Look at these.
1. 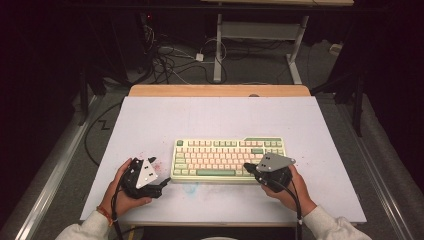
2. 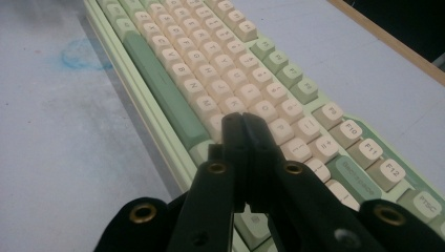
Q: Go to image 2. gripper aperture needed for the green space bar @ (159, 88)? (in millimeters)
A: around 17 mm
